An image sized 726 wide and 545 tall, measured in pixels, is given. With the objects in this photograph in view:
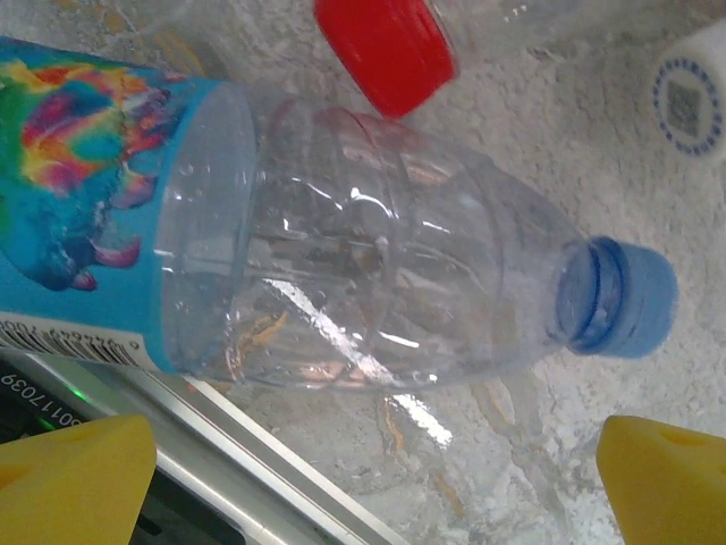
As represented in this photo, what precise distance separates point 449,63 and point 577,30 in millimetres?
54

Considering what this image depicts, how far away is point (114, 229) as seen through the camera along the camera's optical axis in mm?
77

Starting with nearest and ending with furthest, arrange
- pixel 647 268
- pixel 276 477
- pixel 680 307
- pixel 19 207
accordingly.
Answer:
pixel 19 207, pixel 647 268, pixel 680 307, pixel 276 477

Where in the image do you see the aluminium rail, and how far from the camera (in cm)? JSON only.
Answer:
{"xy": [227, 453], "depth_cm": 17.9}

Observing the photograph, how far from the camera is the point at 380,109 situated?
0.107 metres

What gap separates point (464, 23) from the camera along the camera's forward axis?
0.126 metres

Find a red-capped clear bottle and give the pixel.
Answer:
(386, 45)

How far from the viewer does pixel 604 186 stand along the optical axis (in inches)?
5.62

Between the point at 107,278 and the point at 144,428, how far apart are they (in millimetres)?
34

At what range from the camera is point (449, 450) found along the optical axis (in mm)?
179

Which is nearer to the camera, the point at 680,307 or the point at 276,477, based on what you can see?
the point at 680,307

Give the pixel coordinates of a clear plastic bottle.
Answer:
(376, 284)

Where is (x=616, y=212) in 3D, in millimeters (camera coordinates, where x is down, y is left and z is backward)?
(-20, -82, -146)

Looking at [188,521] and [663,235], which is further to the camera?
[188,521]

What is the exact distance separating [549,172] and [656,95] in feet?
0.114

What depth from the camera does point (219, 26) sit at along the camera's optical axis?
12.6 cm

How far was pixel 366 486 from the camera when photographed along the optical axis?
185 mm

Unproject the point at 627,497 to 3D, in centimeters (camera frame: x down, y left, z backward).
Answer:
(4.2, -4.8, -8.2)

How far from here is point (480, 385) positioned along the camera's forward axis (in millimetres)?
168

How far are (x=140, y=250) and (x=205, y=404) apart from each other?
11.0 cm
